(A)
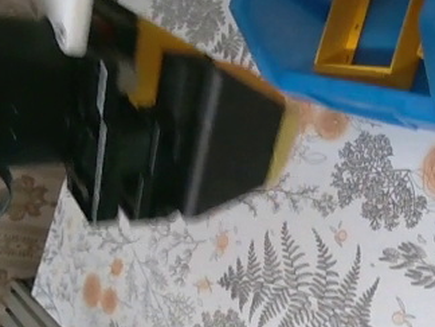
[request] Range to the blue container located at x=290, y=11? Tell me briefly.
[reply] 0.374 m from the camera.
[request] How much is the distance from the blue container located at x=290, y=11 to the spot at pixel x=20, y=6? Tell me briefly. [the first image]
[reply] The distance is about 0.452 m.
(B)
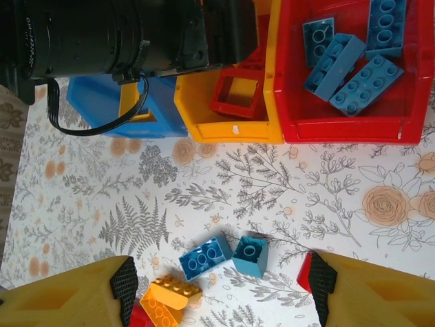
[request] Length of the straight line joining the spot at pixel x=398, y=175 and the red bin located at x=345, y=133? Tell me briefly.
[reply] ~0.068 m
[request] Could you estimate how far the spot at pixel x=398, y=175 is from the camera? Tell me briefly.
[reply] Depth: 0.258 m.
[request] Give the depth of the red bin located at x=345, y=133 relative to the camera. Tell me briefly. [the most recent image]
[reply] Approximately 0.254 m.
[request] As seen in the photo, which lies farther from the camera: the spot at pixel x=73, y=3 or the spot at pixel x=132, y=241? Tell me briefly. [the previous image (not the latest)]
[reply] The more distant is the spot at pixel x=132, y=241.
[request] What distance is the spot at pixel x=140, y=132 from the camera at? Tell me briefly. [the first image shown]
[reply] Depth: 0.184 m.
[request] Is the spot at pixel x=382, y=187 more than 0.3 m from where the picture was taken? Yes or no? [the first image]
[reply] Yes.
